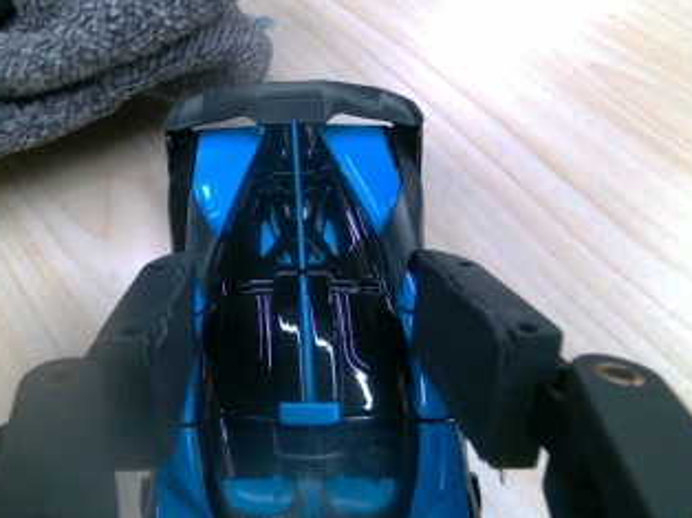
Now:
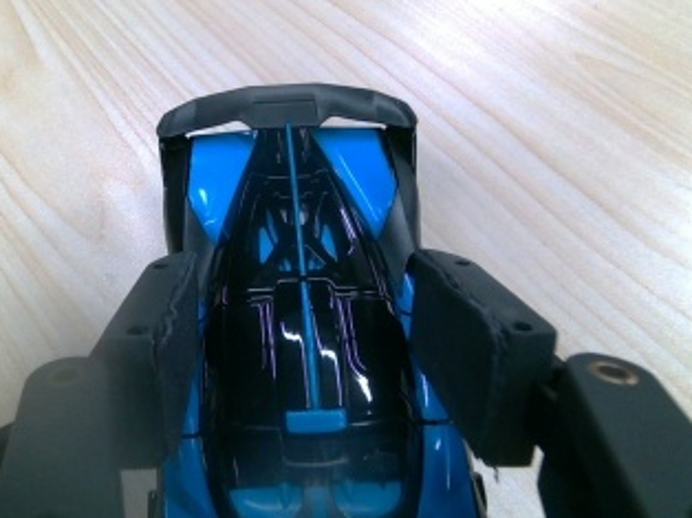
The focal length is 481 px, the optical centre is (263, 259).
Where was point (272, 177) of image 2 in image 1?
[276, 172]
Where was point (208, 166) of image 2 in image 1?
[213, 160]
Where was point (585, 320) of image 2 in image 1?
[590, 331]
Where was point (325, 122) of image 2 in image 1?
[331, 119]
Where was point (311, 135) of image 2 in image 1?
[317, 132]
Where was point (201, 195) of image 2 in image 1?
[205, 189]
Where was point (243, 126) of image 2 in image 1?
[250, 122]
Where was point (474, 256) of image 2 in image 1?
[478, 259]
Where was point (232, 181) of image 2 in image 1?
[236, 182]
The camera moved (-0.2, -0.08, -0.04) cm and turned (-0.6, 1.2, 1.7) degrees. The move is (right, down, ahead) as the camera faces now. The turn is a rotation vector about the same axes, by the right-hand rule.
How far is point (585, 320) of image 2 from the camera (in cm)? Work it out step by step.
Match in image 1: (590, 331)
Lens distortion: small
With the camera's turn undone = (590, 331) rotated by (0.6, -1.2, -1.7) degrees = (577, 315)
Shift in x = 577 - 585 = -8 px, too small to triangulate
Depth by eye ≈ 13.4 cm
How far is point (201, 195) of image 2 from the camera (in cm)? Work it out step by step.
Match in image 1: (205, 189)
Lens distortion: small
With the camera's turn undone = (205, 189) rotated by (0.6, -1.2, -1.7) degrees = (193, 186)
Shift in y = 186 - 195 = -9 px, too small to triangulate
Depth by eye ≈ 10.7 cm
